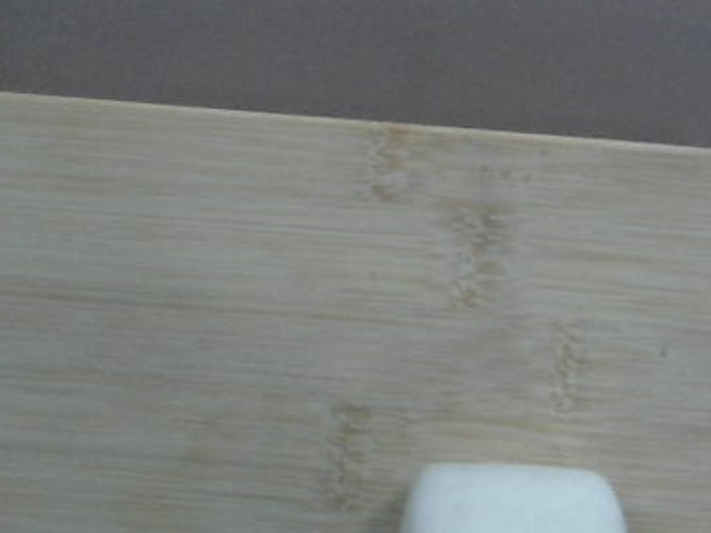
point (96, 163) depth (from camera) (millimeters) = 176
closer to camera (point (505, 27) vs point (710, 375)) = point (710, 375)
measured depth of point (495, 295) (millimeters) = 165
depth reading for point (671, 140) (millimeters) = 180
depth of point (387, 203) (millimeters) = 169
point (667, 499) range from camera (millimeters) = 160
distance from point (387, 203) to point (505, 27) (millimeters) = 49
distance between point (710, 375) and point (667, 499) (millimeters) = 24
